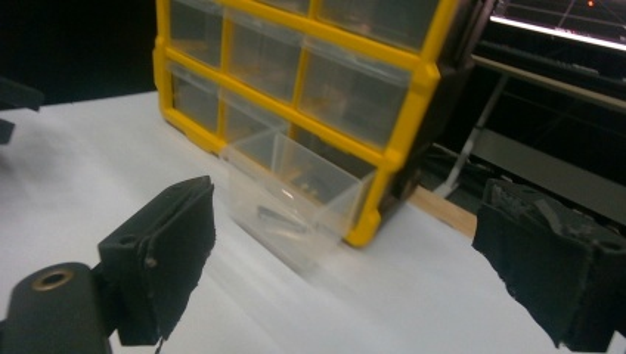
how much further back is pixel [499, 25] compared to pixel [273, 250]
I need it in inches. -> roughly 37.6 inches
Compute the depth of the drawer seen at [296, 196] in camera coordinates. I need it in inches. -> roughly 10.2 inches
Depth check: is pixel [514, 117] in front of pixel [313, 304] from the camera's point of view? Return a boolean. -> false
Is it the case that pixel [508, 334] is closer to the camera than pixel [394, 80]? Return a boolean. -> false
How far off is the drawer seen at [296, 196] from pixel [313, 304] in inches? -> roughly 4.4 inches
Find the distance between pixel [40, 96] and the camera. I need it in inches. -> roughly 14.3 inches
Next, the distance between pixel [40, 96] and pixel [394, 80]. I need it in inches. -> roughly 15.4 inches
Report the point-to-point distance between pixel [508, 334] and pixel [499, 25]. I need it in inches. -> roughly 54.2 inches
